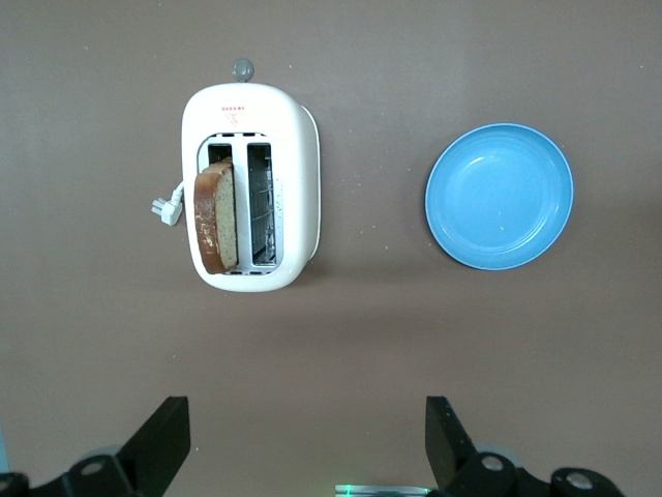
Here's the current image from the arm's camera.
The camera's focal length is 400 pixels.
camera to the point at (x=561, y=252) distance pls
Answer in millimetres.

577

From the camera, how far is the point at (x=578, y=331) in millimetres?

599

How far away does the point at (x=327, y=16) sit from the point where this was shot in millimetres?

532

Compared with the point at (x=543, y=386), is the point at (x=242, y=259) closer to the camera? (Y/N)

Y

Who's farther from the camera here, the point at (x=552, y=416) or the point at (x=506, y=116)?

point at (x=552, y=416)

